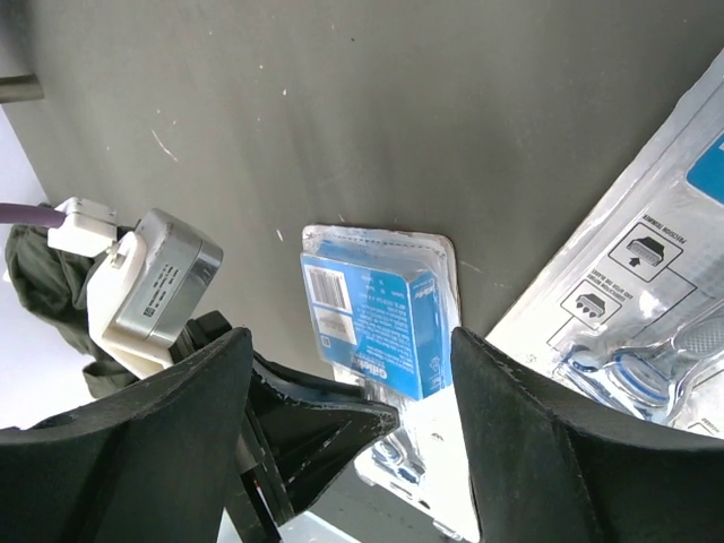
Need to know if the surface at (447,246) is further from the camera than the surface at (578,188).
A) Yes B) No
A
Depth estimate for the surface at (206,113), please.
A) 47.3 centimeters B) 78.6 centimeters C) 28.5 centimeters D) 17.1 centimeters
C
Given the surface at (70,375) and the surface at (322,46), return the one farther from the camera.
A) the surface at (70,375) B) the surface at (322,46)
A
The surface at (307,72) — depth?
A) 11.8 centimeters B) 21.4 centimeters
B
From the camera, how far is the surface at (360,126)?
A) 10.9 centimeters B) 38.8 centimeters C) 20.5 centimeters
C
